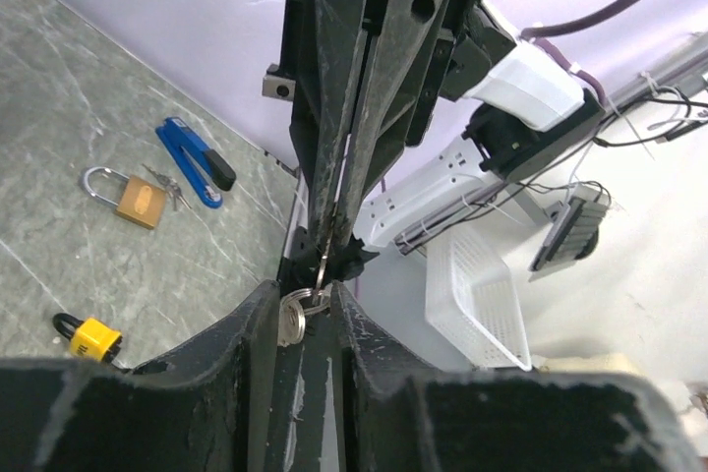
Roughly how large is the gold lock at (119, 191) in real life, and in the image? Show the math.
Physical size: about 10.3 cm
Endpoints: (84, 174), (161, 212)
Apparent size = sqrt((161 - 84)^2 + (212 - 174)^2) = 86 px
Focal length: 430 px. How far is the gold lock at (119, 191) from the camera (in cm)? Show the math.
Depth = focal length * physical size / apparent size = 430 * 10.3 / 86 = 51.5 cm
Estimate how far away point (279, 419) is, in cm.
53.5
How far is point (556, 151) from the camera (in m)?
0.47
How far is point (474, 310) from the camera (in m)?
1.07
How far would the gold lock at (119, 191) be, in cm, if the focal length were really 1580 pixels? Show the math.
Depth = focal length * physical size / apparent size = 1580 * 10.3 / 86 = 189.2 cm
